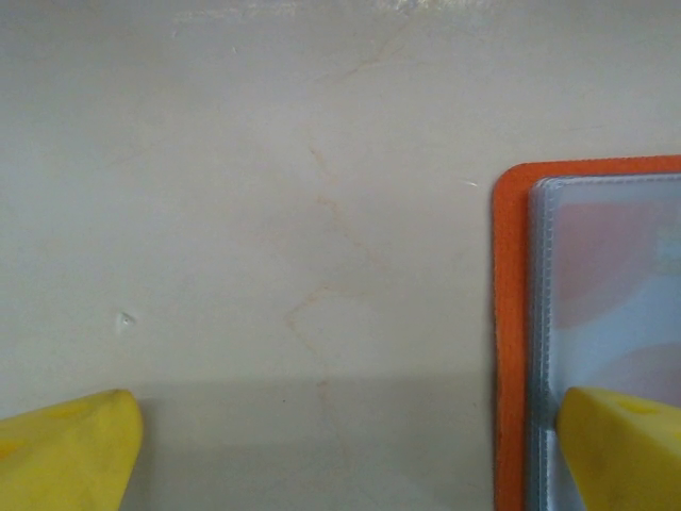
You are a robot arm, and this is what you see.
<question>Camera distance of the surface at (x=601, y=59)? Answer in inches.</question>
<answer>3.8 in</answer>
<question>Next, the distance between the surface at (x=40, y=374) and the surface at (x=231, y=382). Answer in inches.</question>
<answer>1.8 in</answer>
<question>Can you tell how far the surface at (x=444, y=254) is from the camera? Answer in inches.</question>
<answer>3.9 in</answer>
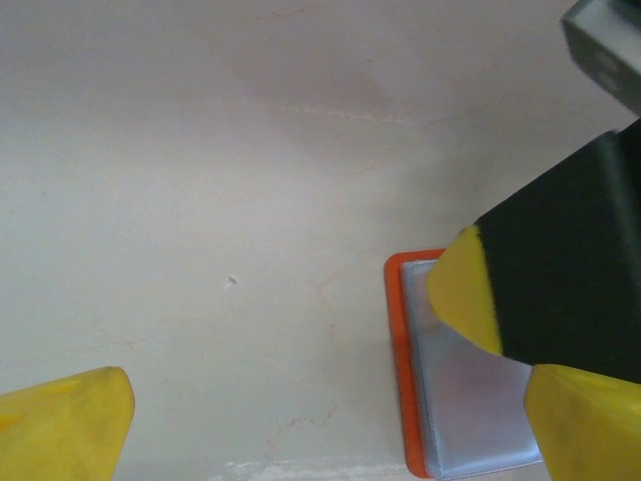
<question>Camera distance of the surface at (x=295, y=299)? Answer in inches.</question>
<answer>7.0 in</answer>
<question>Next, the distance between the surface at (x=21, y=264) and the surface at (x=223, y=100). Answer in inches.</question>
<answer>4.4 in</answer>
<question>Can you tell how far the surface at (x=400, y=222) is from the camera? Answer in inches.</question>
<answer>7.5 in</answer>
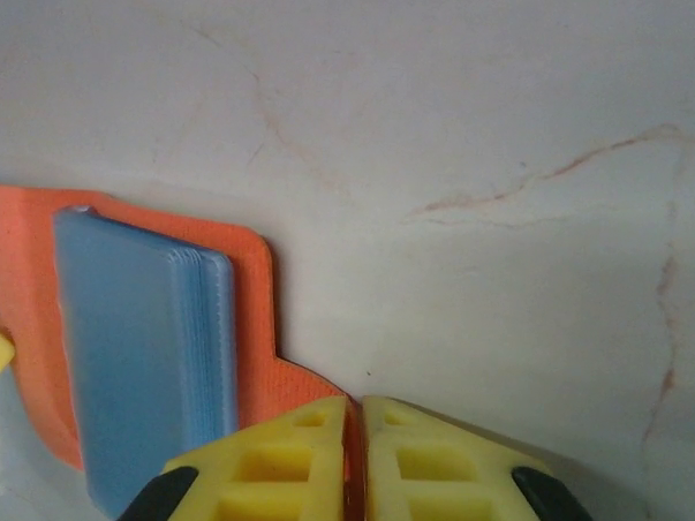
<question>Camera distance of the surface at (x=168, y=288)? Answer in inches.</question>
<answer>3.9 in</answer>
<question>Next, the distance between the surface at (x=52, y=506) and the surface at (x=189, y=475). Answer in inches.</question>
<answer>8.4 in</answer>
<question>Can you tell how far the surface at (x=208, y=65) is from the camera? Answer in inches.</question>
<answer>3.9 in</answer>
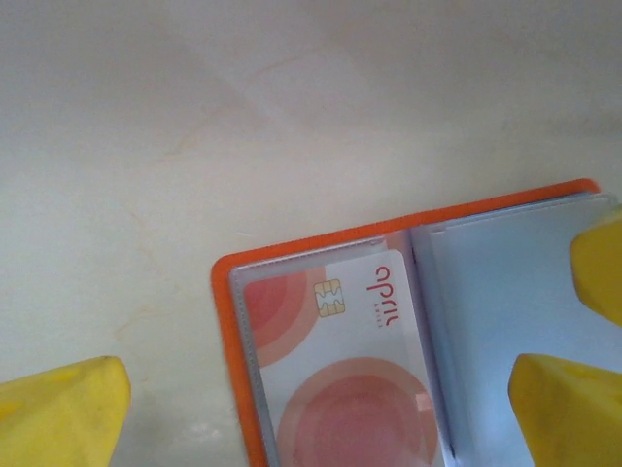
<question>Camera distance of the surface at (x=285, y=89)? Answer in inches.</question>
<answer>5.3 in</answer>
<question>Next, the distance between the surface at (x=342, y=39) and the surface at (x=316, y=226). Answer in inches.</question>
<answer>2.7 in</answer>
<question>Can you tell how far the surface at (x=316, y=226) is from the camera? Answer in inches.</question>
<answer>5.4 in</answer>
